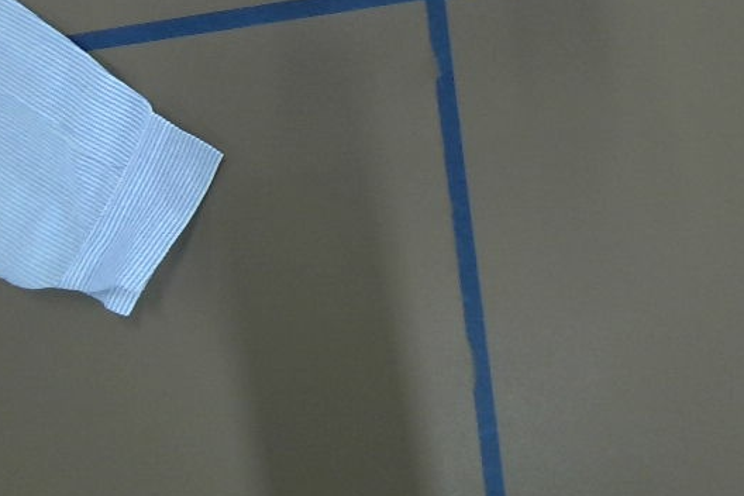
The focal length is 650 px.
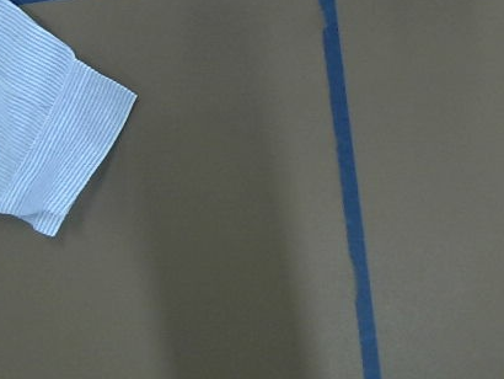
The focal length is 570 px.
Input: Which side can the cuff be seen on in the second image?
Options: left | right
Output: left
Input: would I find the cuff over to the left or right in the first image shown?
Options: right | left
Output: left
